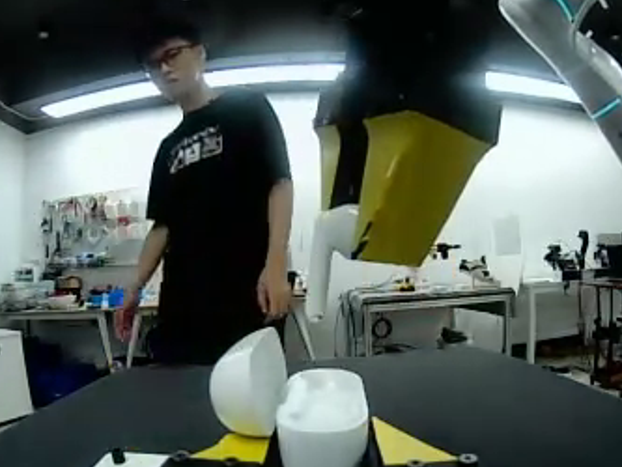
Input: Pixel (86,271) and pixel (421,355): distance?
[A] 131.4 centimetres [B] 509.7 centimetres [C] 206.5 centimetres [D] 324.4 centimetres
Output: [D] 324.4 centimetres
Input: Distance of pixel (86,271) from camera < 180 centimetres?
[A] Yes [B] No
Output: [B] No
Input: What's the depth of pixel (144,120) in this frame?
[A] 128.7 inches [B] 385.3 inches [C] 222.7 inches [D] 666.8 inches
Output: [A] 128.7 inches
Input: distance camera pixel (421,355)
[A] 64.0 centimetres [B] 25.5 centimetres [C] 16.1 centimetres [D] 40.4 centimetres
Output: [A] 64.0 centimetres
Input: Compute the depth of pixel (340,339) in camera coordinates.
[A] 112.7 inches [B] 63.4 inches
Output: [A] 112.7 inches
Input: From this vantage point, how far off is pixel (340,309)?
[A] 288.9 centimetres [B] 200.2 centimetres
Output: [A] 288.9 centimetres
